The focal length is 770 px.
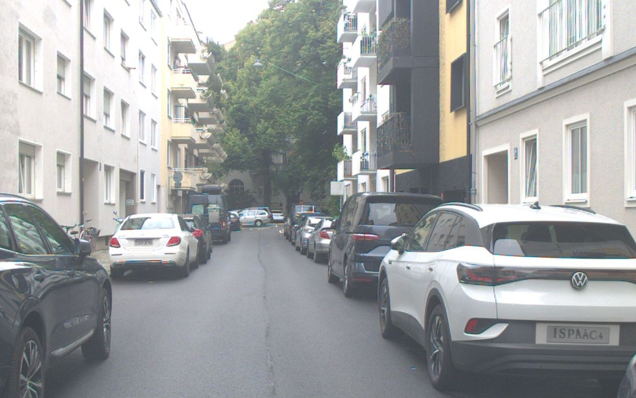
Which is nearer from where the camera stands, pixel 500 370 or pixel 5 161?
pixel 500 370

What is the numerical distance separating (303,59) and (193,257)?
36092mm

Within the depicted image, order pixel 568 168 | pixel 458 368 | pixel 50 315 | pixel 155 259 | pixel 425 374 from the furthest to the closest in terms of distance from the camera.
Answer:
pixel 155 259, pixel 568 168, pixel 425 374, pixel 458 368, pixel 50 315

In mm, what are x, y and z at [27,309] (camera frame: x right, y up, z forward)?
(-1930, -698, 4990)

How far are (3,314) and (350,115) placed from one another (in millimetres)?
39773

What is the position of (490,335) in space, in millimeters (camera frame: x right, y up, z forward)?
(1365, -1037, 6171)

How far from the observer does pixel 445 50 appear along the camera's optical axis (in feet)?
78.5

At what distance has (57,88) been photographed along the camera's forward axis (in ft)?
73.0

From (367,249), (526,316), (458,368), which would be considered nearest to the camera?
(526,316)

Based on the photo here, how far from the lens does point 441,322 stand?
634 cm

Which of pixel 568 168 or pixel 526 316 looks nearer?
pixel 526 316

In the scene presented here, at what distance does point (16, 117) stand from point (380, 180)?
20341 millimetres

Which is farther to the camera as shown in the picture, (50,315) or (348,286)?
(348,286)

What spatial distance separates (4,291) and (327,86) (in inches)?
2018

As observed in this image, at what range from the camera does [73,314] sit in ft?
20.3

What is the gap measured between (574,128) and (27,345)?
11988mm

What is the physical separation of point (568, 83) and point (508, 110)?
11.2 ft

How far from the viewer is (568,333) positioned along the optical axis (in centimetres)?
605

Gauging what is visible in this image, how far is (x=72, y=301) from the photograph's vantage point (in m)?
6.43

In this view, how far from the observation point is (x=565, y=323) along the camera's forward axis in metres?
6.04

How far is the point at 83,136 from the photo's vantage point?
2526cm

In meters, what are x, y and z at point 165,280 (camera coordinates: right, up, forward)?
(-3.47, -1.77, 17.28)

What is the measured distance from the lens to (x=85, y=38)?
25.7 meters
